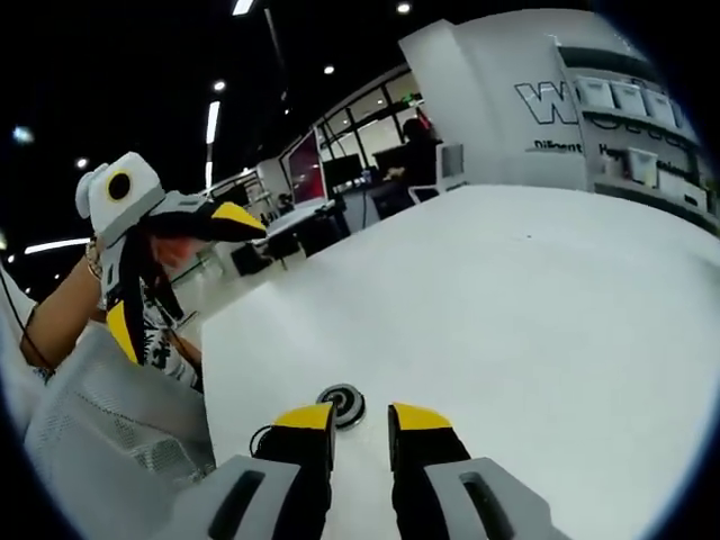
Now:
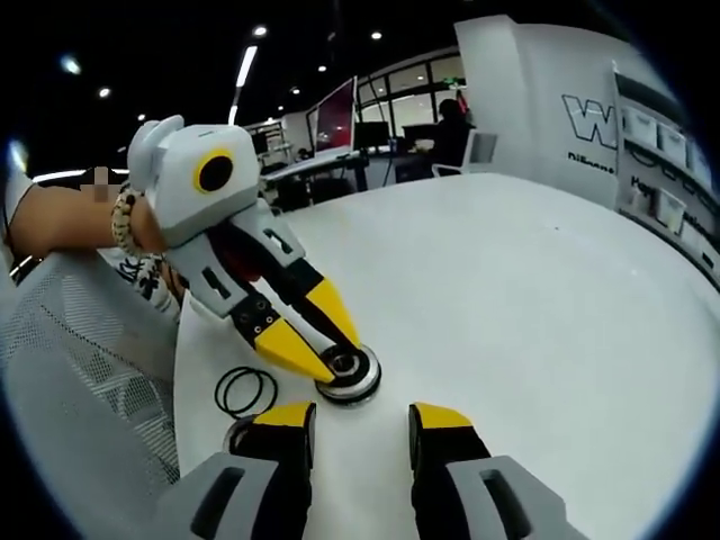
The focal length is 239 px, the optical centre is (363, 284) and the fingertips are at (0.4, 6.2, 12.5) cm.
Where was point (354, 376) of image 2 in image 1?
[344, 408]
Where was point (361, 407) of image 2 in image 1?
[352, 429]
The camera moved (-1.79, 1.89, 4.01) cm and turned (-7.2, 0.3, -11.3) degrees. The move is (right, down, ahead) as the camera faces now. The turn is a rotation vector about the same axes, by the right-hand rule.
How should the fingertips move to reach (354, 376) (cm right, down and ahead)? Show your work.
Match in image 1: (344, 408)
Lens distortion: too large to triangulate
Estimated depth: about 13.1 cm
Right of the camera: about -0.5 cm
Down from the camera: about 5.3 cm
Offset = (right, down, depth) - fingertips = (-0.5, 5.3, 13.1) - (0.4, 6.2, 12.5) = (-0.9, -0.9, 0.6) cm
If I closed now, would that point be between the fingertips? maybe
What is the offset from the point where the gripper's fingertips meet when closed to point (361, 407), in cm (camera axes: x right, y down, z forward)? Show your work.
Match in image 1: (352, 429)
Lens distortion: too large to triangulate
Estimated depth: about 13.4 cm
Right of the camera: about -0.1 cm
Down from the camera: about 7.6 cm
Offset = (right, down, depth) - fingertips = (-0.1, 7.6, 13.4) - (0.4, 6.2, 12.5) = (-0.5, 1.4, 0.9) cm
If I closed now, would that point be between the fingertips? maybe
